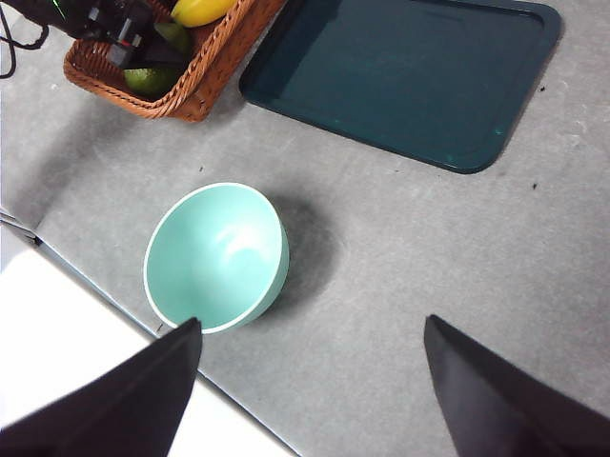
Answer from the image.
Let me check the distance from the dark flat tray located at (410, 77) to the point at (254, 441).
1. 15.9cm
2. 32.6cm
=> 2
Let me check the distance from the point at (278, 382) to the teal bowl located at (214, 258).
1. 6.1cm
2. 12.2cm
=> 2
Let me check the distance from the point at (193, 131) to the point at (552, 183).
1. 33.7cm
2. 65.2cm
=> 1
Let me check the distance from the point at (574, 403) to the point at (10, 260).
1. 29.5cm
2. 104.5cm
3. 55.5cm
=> 3
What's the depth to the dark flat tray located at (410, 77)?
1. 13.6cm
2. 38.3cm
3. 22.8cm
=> 2
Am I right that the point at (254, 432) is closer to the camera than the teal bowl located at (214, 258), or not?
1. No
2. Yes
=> 2
